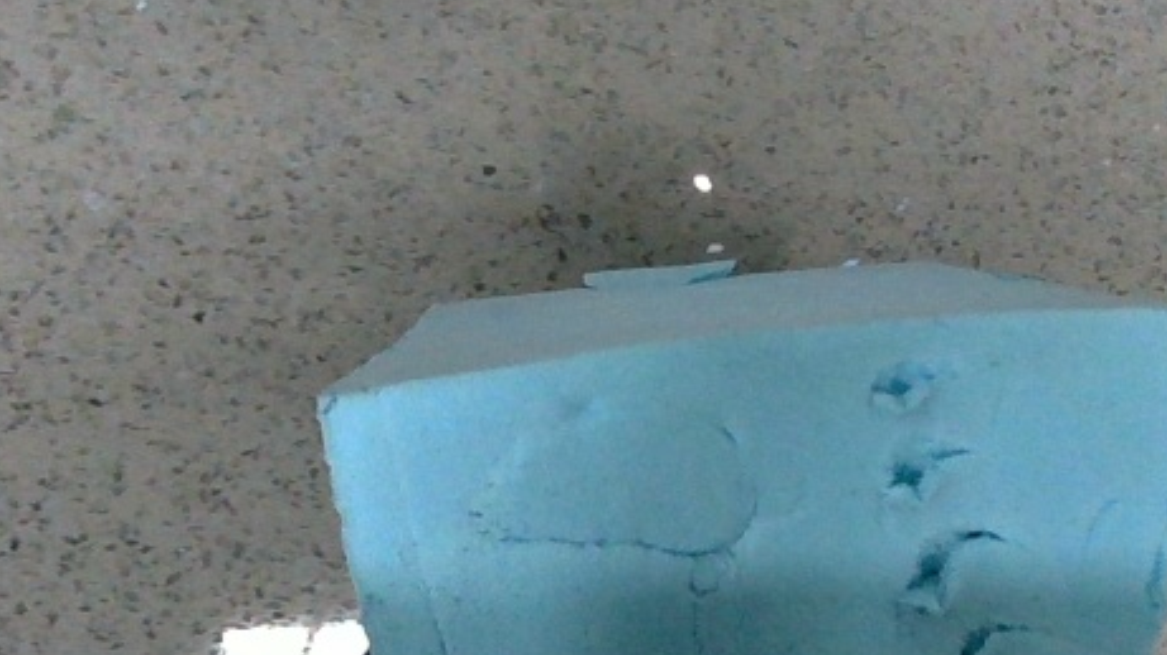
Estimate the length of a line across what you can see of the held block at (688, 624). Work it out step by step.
Real span ≈ 5.6 cm
Edges: (365, 624), (1163, 624)
Apparent span = 1163 - 365 = 798 px
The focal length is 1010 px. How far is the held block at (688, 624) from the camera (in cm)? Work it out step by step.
Depth = focal length × real span / apparent span = 1010 × 5.6 / 798 = 7.1 cm
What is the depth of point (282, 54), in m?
0.222
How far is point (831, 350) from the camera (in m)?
0.067
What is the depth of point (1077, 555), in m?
0.070
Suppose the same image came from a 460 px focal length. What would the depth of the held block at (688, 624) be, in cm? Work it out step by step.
Depth = focal length × real span / apparent span = 460 × 5.6 / 798 = 3.2 cm
